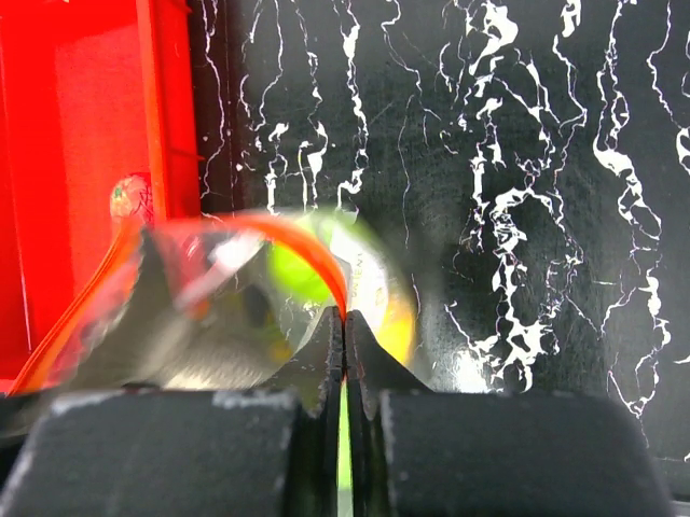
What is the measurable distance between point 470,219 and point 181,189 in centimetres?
25.6

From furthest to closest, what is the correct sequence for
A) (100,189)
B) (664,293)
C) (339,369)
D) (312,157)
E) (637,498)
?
(100,189) → (312,157) → (664,293) → (339,369) → (637,498)

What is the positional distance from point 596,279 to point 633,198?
6.7 cm

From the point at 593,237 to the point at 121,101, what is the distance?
479mm

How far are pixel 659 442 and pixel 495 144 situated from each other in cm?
26.6

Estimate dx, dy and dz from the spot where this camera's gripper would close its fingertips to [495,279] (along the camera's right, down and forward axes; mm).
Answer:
(123, -6, 202)

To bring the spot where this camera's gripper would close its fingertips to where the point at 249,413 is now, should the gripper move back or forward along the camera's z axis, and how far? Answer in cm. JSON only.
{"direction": "back", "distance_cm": 11.6}

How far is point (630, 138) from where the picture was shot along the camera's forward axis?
1.042ft

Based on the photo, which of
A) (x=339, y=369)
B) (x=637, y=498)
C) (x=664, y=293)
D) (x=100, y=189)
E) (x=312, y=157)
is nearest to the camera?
(x=637, y=498)

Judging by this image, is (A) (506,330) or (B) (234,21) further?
(B) (234,21)

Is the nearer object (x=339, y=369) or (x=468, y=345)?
(x=339, y=369)

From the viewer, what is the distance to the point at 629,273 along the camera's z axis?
12.71 inches

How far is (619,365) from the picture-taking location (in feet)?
1.077

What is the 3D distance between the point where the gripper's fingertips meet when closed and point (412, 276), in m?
0.229

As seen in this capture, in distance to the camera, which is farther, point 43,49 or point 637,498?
point 43,49

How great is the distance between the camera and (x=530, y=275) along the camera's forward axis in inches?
13.51

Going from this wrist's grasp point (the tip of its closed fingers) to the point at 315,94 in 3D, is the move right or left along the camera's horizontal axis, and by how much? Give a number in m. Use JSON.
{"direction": "left", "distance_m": 0.029}

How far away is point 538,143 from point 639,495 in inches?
13.85

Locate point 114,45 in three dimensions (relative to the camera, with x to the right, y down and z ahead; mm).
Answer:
(-253, -234, 450)

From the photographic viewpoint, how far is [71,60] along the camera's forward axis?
0.467 metres

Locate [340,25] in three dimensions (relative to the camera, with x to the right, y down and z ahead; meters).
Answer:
(-0.008, -0.214, 0.377)

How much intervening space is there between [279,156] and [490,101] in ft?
0.631

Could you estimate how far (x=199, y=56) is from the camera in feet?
1.374

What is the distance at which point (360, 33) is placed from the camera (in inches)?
14.64

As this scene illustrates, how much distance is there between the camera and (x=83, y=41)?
1.513 feet

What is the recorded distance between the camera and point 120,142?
45.2 cm

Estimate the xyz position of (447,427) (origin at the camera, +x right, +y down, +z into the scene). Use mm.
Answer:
(8, 13, 32)
